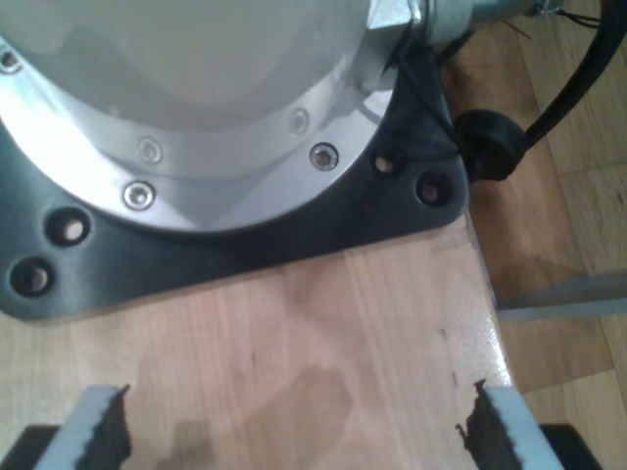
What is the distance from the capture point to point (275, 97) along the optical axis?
130 mm

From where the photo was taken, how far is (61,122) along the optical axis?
0.553 feet

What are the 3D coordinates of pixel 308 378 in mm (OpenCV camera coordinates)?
(-2, 42, 182)

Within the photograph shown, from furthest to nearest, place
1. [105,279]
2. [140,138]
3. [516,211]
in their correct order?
[516,211], [105,279], [140,138]

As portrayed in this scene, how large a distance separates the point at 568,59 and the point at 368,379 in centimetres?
102.5

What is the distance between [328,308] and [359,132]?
0.180 feet

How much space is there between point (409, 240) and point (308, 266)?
0.03m

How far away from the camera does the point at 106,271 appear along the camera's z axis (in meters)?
0.17

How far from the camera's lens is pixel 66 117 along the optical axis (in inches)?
6.26

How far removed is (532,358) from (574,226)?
23.0cm

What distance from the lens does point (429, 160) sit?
0.19 m

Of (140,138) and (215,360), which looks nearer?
(140,138)

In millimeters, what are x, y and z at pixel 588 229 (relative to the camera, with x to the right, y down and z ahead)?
(454, -17, 999)

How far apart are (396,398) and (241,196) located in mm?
78

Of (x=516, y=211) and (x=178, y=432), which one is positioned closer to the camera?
(x=178, y=432)

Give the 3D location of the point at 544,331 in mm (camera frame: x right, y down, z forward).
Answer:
(370, 148, 969)

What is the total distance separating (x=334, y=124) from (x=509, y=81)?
939 millimetres

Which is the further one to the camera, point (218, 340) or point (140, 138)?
point (218, 340)

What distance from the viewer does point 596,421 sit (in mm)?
954

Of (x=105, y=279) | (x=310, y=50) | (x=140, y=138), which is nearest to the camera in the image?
(x=310, y=50)

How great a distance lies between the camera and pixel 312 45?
4.58 inches

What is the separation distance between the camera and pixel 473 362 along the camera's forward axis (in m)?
0.19

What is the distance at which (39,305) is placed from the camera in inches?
6.74
